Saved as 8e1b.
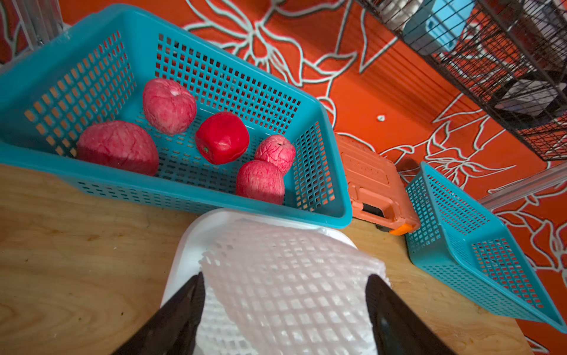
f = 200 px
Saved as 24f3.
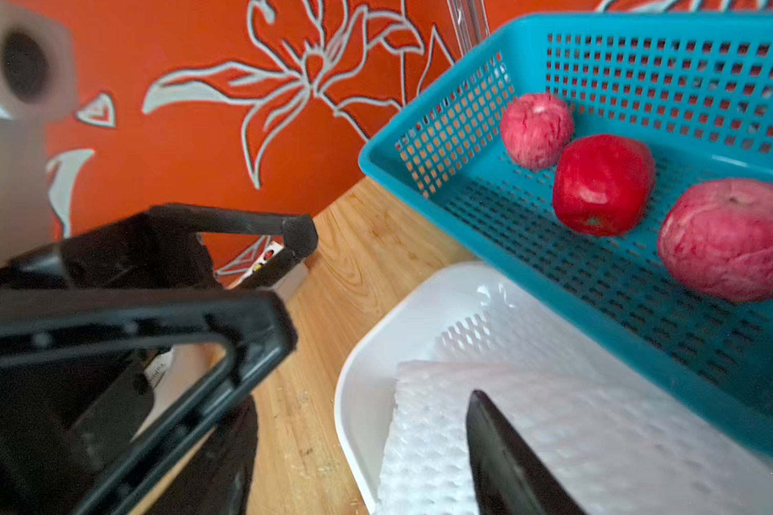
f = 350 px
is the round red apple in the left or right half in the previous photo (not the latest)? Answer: left
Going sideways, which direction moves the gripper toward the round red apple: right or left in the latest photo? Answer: right
